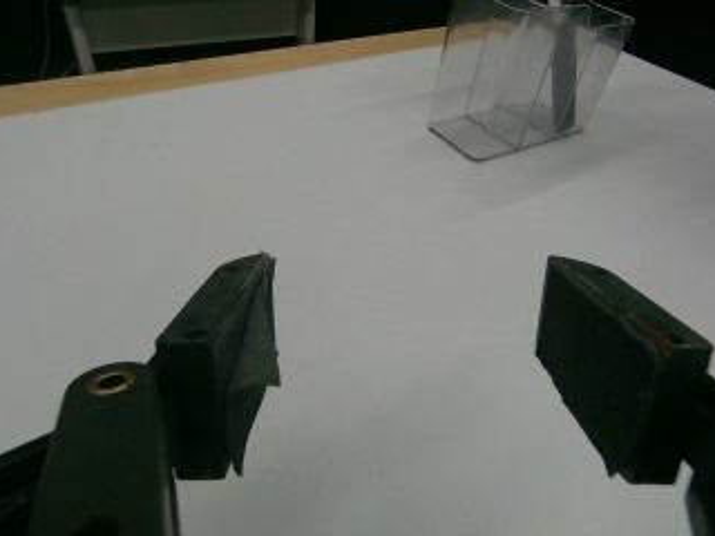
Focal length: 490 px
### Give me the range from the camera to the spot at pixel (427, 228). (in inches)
Roughly 11.2 in.

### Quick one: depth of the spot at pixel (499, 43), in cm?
Around 29.5 cm.

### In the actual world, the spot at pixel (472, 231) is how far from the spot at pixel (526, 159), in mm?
Looks like 105 mm.

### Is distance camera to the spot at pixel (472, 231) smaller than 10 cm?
no

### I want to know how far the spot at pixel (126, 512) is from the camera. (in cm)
4.8 cm or so.

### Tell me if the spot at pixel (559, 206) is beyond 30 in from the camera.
no

